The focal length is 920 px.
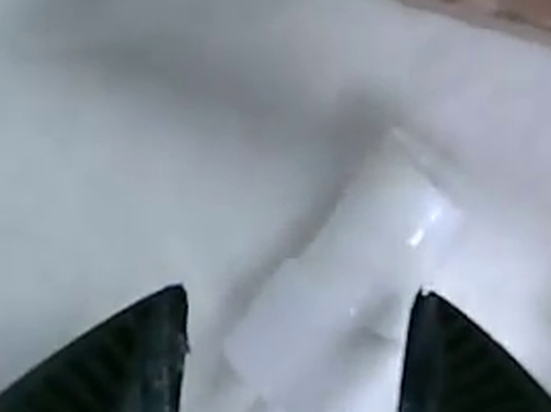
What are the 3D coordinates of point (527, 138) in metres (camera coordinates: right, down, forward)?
(0.042, -0.011, 0.154)

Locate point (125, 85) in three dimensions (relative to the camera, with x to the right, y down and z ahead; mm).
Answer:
(-26, -21, 161)

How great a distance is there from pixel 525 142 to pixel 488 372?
0.049 meters

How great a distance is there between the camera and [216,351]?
163 mm

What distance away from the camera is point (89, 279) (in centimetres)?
16.5

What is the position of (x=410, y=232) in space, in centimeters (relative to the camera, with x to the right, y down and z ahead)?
(2.2, 0.4, 15.1)

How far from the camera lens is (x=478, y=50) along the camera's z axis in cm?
15.4

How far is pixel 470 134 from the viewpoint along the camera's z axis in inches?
6.11

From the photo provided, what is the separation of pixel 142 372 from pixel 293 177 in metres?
0.049

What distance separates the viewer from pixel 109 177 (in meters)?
0.163

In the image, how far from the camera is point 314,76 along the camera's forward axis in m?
0.157

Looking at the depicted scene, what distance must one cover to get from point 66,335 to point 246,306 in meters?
0.034

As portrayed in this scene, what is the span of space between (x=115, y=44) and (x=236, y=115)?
2.5 centimetres

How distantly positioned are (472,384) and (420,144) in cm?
5.0

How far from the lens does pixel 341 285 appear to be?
0.502 feet

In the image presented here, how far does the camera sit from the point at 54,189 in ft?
0.529

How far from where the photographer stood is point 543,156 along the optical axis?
6.07 inches

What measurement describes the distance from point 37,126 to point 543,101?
8.6cm
